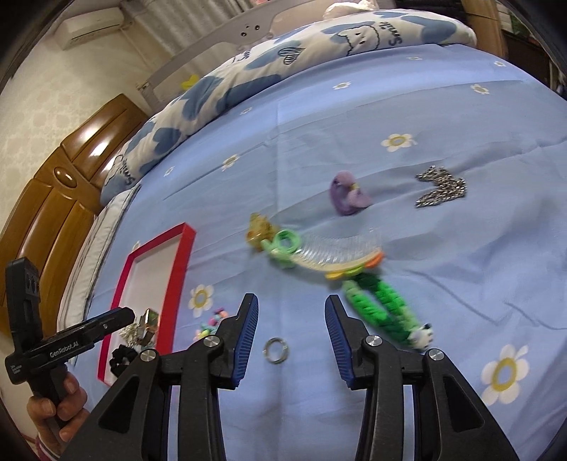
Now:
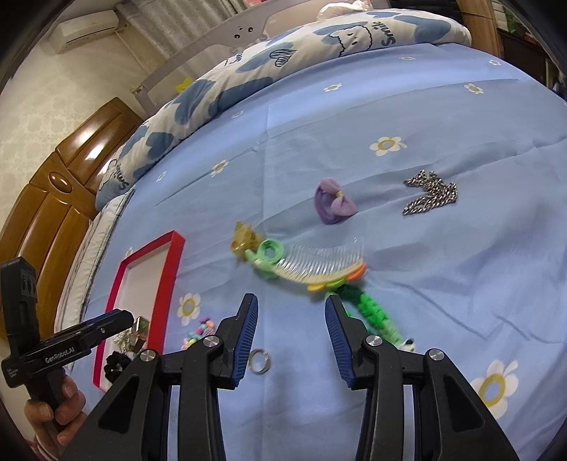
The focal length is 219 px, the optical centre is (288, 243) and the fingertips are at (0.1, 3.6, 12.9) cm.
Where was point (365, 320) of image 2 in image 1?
[383, 306]
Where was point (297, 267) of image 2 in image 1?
[314, 257]
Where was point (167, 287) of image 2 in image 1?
[178, 279]
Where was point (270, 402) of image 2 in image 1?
[287, 392]
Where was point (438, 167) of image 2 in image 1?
[447, 163]
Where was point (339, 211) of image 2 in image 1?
[354, 202]
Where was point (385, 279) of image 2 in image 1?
[401, 268]
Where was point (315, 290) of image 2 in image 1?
[334, 278]
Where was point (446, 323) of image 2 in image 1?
[460, 309]
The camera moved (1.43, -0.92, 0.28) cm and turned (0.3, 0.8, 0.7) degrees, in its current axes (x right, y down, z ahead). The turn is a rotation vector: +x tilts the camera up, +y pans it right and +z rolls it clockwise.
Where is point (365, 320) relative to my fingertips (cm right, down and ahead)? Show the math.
In image 1: (383, 306)
Lens distortion: too large to triangulate
Depth ≈ 15.7 cm
Right of the camera ≈ 6.0 cm
Down from the camera ≈ 6.0 cm
From the fingertips = (right, down, depth) - fingertips = (6.0, 6.0, 15.7) - (0.1, 3.6, 12.9) = (5.9, 2.4, 2.8) cm
If I closed now, would that point be between the fingertips? no
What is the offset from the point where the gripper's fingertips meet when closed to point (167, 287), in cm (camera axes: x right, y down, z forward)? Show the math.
In image 1: (178, 279)
Lens distortion: too large to triangulate
Depth ≈ 28.0 cm
Right of the camera ≈ -17.6 cm
Down from the camera ≈ 6.3 cm
From the fingertips = (right, down, depth) - fingertips = (-17.6, 6.3, 28.0) - (0.1, 3.6, 12.9) = (-17.7, 2.7, 15.1) cm
If I closed now, would that point be between the fingertips? no
